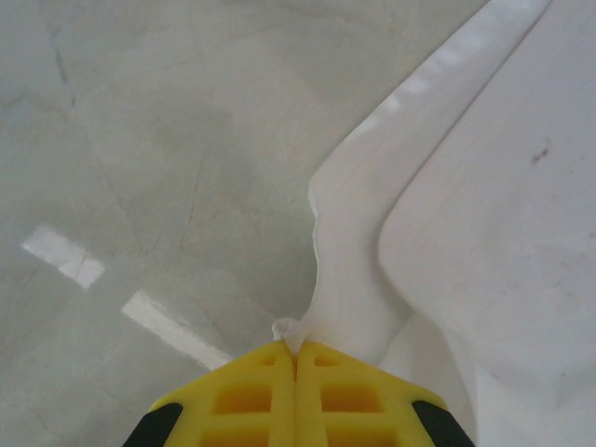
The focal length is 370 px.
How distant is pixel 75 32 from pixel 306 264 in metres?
0.12

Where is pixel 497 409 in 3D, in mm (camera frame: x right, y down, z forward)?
(124, 111, 218)

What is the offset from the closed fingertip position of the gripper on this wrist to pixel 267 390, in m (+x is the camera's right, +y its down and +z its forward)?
(-0.006, -0.003, -0.023)

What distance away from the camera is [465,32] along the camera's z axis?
0.16m

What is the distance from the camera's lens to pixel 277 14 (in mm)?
141

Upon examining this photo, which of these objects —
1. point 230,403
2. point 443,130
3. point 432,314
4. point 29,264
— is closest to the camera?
point 230,403

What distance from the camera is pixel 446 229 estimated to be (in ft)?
0.59

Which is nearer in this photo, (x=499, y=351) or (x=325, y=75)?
(x=325, y=75)

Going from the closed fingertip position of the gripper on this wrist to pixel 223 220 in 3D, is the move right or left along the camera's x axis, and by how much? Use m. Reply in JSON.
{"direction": "left", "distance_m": 0.030}

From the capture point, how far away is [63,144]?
133 mm

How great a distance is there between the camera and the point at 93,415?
0.522ft

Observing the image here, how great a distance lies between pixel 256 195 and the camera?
0.15 meters

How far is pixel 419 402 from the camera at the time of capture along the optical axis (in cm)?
6.2

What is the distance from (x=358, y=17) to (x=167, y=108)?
0.09 meters

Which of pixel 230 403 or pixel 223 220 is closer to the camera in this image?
pixel 230 403

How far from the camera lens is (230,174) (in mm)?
150

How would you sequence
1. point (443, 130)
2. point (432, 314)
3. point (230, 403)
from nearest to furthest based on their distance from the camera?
point (230, 403) < point (443, 130) < point (432, 314)

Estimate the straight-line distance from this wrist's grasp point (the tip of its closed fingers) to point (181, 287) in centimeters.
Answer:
8.0

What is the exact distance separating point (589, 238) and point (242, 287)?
198mm

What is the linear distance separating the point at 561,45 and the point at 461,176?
0.258 ft

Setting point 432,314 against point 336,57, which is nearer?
point 336,57

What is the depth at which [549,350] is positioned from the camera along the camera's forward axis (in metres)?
0.22

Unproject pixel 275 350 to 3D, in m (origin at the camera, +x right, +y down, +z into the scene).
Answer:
(-0.004, 0.029, 0.084)

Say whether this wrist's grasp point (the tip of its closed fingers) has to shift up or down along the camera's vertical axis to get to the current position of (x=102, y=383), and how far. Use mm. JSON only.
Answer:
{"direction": "down", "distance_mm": 33}

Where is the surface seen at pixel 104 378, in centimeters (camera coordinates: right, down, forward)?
(-8.1, 6.6, 15.7)

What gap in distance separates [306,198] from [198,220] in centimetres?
4.7

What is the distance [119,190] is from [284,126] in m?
0.07
